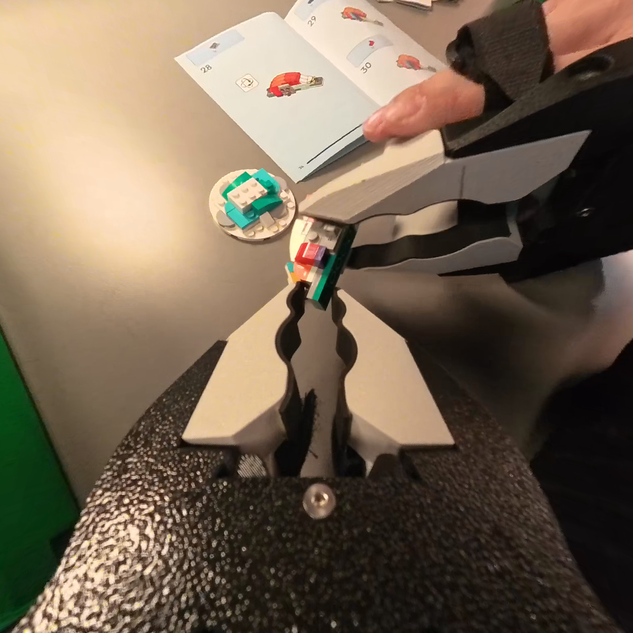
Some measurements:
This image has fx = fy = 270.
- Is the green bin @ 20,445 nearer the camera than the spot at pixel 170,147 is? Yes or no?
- yes
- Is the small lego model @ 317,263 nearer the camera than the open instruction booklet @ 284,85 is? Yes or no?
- yes
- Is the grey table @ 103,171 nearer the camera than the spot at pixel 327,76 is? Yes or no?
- yes
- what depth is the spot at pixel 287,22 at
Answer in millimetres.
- 281 millimetres, roughly.
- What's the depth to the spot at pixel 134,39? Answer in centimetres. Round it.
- It's 25 centimetres away.
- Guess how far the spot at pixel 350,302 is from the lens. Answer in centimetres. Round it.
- It's about 12 centimetres away.
